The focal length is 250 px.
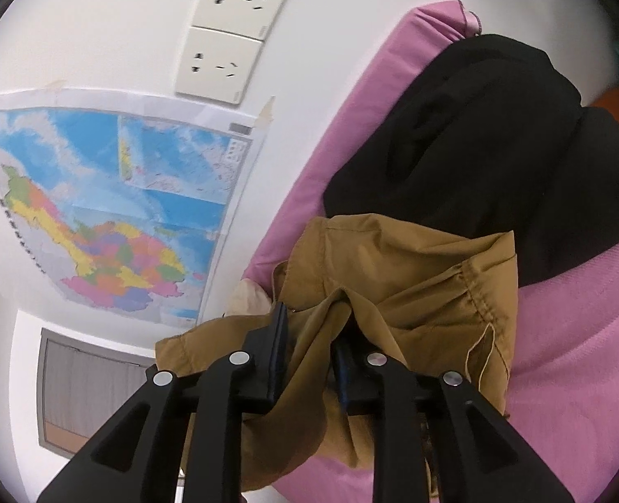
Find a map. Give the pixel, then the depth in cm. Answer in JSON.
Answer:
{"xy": [119, 209], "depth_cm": 36.4}

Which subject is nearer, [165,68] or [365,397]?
[365,397]

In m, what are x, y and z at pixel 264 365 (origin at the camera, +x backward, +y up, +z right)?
(-0.076, -0.037, -0.014)

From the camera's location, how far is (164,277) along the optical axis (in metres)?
0.59

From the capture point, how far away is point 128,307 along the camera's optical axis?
29.69 inches

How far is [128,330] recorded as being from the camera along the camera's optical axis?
99.2cm

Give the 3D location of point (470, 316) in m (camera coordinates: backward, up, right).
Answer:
(-0.127, -0.039, 0.097)

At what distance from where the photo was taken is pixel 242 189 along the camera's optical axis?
0.38 meters

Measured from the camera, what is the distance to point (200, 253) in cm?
51.4

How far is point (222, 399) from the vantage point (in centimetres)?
5.7

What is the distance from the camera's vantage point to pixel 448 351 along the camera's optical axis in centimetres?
13.2

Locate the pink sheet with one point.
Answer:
[571, 353]

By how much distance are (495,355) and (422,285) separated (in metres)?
0.07

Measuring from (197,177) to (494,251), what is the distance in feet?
1.23

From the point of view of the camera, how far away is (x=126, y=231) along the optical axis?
1.373 ft

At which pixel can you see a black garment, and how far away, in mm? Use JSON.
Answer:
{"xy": [489, 147], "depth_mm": 132}

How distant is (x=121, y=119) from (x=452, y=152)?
0.38m

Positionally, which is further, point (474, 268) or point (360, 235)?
point (360, 235)

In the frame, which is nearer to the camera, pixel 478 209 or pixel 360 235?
pixel 478 209

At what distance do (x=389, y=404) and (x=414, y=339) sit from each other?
11.4 centimetres
